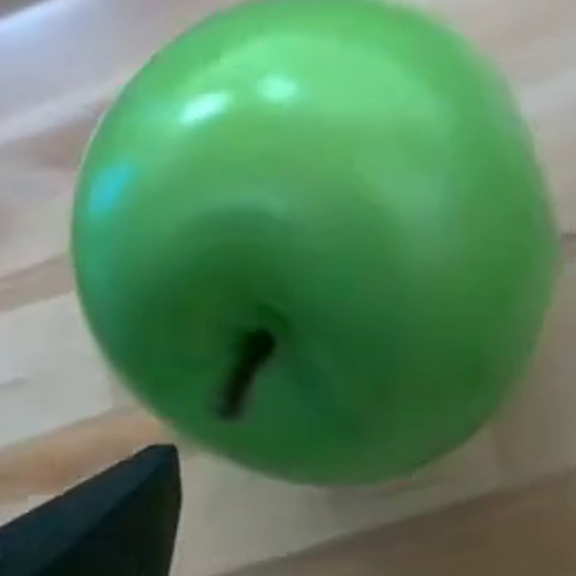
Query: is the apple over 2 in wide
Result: Yes
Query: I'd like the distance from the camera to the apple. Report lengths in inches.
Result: 4.1
